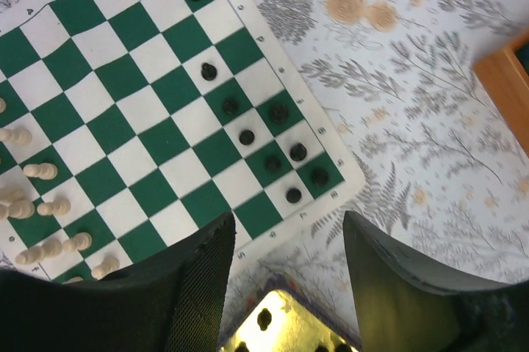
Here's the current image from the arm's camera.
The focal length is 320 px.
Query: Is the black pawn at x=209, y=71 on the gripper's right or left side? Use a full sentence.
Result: Horizontally, the black pawn at x=209, y=71 is offset from the gripper to the left.
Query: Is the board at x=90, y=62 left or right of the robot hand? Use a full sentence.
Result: To center on the board, the arm must translate left.
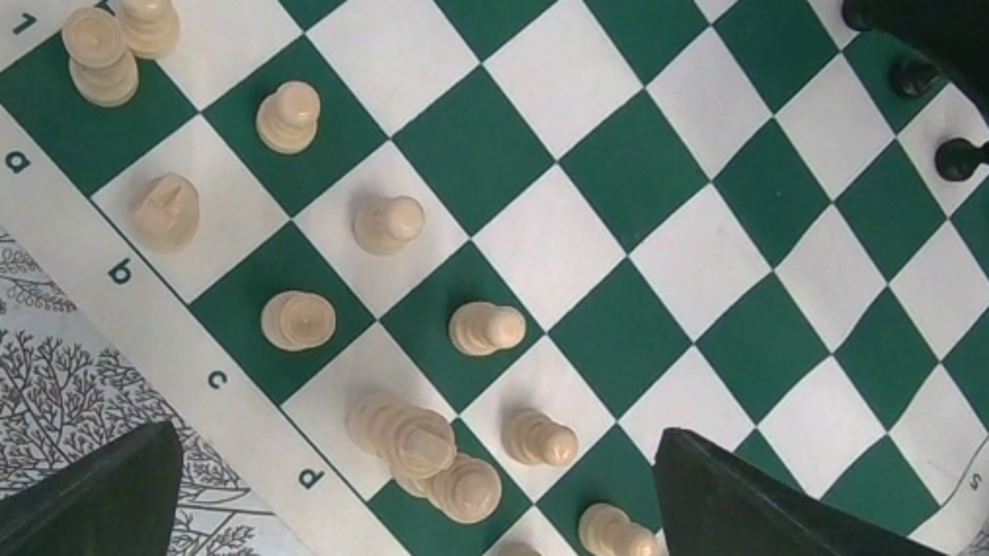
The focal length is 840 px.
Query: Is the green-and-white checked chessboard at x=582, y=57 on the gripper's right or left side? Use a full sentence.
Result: Horizontally, the green-and-white checked chessboard is offset from the gripper to the right.
